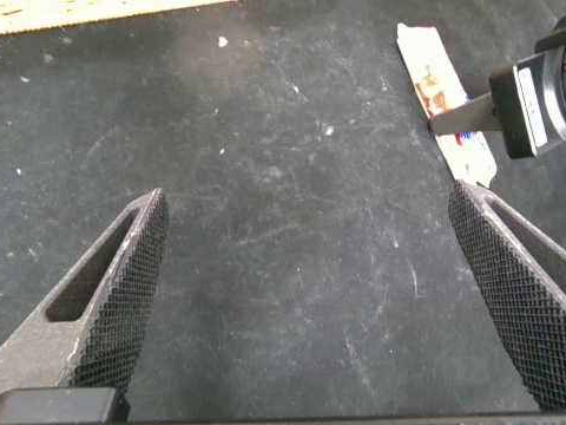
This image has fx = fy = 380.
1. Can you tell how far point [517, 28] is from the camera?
Approximately 38.1 cm.
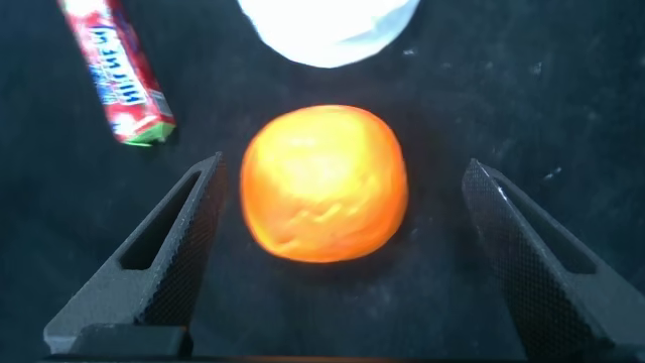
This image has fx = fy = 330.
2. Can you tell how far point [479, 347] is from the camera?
Approximately 17.5 cm.
